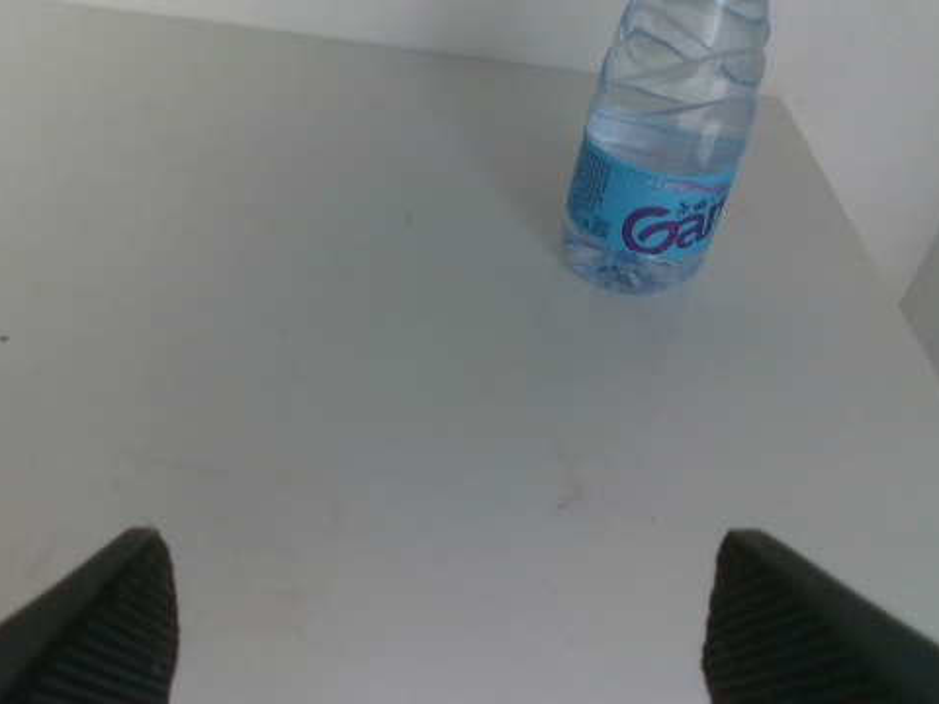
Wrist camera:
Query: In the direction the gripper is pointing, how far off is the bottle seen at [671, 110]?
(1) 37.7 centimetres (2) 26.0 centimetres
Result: (2) 26.0 centimetres
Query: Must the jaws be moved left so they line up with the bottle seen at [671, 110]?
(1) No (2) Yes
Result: (1) No
